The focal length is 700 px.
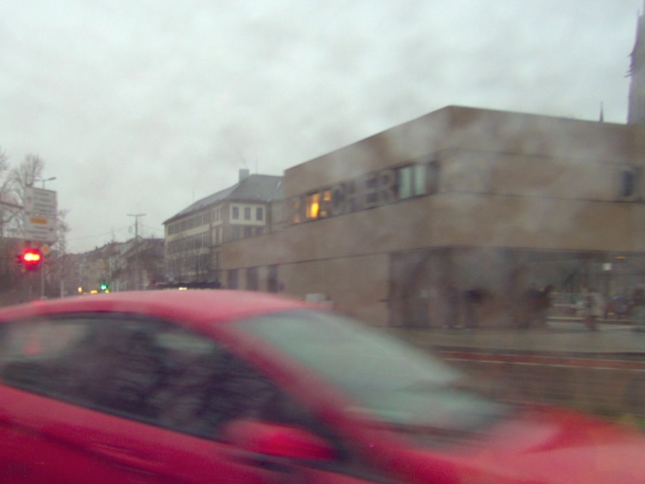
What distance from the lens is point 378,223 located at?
94.3 feet

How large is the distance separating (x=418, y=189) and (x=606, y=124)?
23.6 feet

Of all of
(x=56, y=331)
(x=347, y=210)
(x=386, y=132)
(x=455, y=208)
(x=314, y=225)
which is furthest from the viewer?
(x=314, y=225)

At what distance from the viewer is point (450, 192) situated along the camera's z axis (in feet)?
82.4

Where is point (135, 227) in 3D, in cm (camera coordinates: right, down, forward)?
(-937, -73, 3447)

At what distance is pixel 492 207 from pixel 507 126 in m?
2.83

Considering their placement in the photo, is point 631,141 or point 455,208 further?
point 631,141

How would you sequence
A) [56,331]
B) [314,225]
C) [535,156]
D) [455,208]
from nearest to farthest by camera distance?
[56,331], [455,208], [535,156], [314,225]

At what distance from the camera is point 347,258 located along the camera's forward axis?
30.6m

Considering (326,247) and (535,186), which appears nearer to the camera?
(535,186)

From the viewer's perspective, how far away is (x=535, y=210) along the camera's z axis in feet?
87.4

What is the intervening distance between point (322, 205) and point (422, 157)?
738 cm

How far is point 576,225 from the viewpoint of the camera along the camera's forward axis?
27473mm

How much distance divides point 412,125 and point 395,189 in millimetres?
2911

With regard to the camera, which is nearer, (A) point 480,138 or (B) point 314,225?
(A) point 480,138

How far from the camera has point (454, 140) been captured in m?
25.2

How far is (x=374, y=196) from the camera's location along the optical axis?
29435mm

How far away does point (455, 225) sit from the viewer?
25001 millimetres

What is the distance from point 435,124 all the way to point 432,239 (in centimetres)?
395

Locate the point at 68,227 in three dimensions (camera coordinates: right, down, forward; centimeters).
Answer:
(-1157, -71, 3095)

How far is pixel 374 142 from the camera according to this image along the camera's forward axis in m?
29.3

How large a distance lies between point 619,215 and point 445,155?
24.7 ft

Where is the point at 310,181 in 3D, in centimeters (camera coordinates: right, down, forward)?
(-66, -275, 3392)
